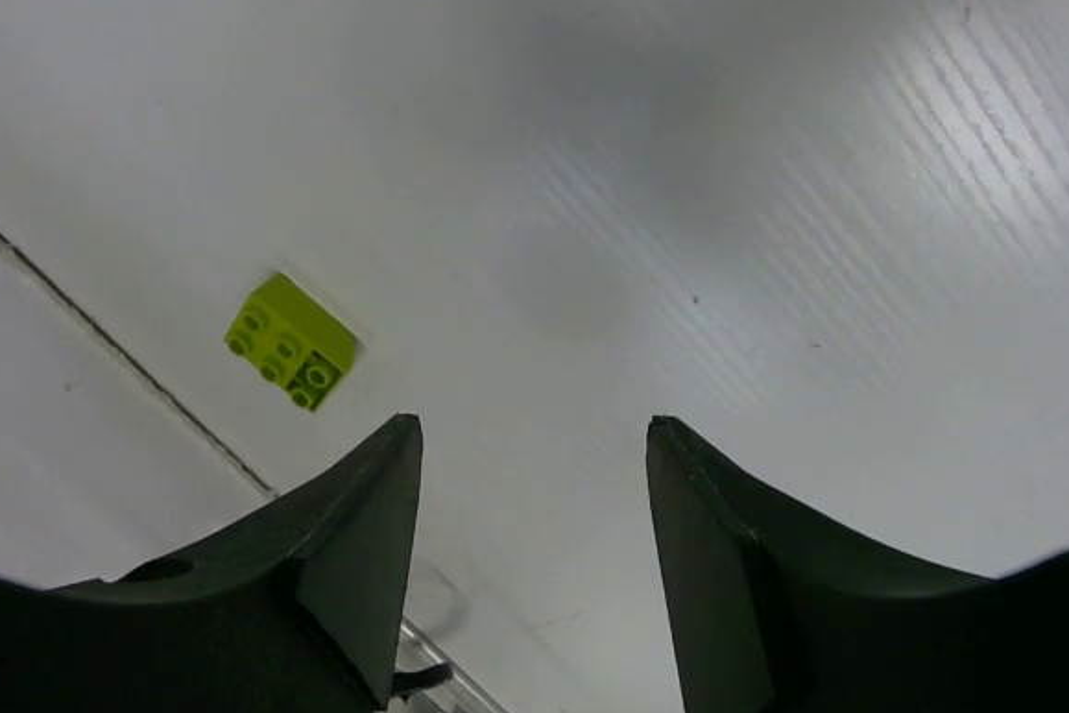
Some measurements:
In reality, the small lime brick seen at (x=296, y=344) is 4.5cm wide.
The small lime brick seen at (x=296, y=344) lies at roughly 27.7cm from the camera.
